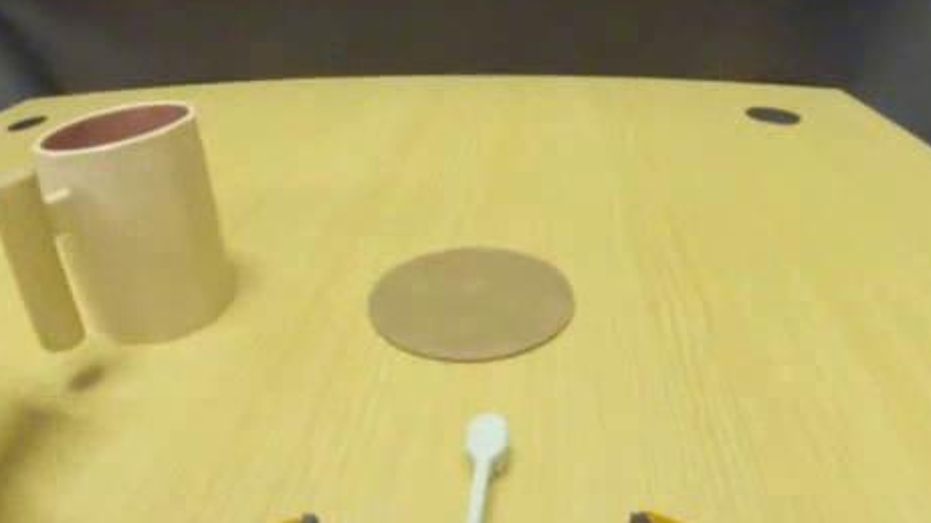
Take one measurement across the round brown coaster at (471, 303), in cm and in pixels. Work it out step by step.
True span ~ 8.9 cm
Edge pixels: (370, 304), (572, 304)
Span in the image = 572 - 370 = 202 px
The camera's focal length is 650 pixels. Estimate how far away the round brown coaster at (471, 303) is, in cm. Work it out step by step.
Depth = focal length * true span / span in the image = 650 * 8.9 / 202 = 28.6 cm
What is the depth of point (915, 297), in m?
0.262
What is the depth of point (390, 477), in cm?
19.0
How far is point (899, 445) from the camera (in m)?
0.180
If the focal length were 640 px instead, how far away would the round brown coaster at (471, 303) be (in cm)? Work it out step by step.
Depth = focal length * true span / span in the image = 640 * 8.9 / 202 = 28.2 cm
